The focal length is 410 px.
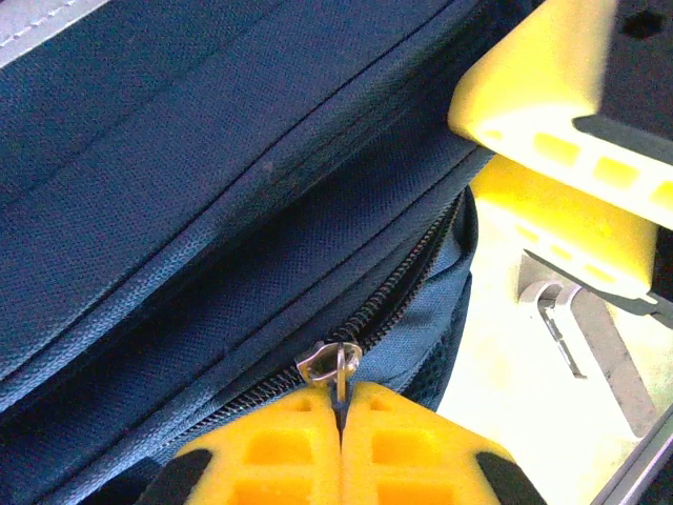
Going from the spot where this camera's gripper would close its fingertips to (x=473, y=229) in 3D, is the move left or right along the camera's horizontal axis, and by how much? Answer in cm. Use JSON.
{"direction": "right", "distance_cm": 4.1}

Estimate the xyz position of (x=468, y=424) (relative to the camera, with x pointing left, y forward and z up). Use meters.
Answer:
(-0.077, 0.241, -0.101)

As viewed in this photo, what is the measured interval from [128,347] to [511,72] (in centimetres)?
9.9

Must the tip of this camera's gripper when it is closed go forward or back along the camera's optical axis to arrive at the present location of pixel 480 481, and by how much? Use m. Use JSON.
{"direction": "back", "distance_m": 0.039}

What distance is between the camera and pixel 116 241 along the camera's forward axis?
8.3 centimetres

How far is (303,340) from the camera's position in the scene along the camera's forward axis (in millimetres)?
92

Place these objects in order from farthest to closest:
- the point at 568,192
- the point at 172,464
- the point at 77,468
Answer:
the point at 568,192, the point at 77,468, the point at 172,464

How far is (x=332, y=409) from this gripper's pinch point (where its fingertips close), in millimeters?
17

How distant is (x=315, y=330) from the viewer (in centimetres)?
9.2

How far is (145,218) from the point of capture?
0.276 feet

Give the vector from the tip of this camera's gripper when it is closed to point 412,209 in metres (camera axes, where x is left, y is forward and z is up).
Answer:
(-0.016, 0.000, 0.040)

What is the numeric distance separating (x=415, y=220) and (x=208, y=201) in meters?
0.046

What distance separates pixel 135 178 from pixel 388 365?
3.31 inches

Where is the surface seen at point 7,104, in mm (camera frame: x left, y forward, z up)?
(72, 89, 32)

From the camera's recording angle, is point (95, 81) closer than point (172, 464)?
No

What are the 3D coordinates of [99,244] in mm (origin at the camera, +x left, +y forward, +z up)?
(48, 83, 2)

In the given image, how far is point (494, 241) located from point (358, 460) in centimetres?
21.9

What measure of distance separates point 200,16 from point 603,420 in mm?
293

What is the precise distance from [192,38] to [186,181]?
3.6cm

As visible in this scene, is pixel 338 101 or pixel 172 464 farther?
pixel 338 101

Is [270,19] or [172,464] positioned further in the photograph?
[270,19]

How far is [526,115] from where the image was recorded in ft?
0.254

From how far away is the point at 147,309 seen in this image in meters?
0.089

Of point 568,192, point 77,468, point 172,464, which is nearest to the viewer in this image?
point 172,464

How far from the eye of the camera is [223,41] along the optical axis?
3.78 inches

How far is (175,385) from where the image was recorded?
8.4 centimetres

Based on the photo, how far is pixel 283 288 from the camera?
91mm
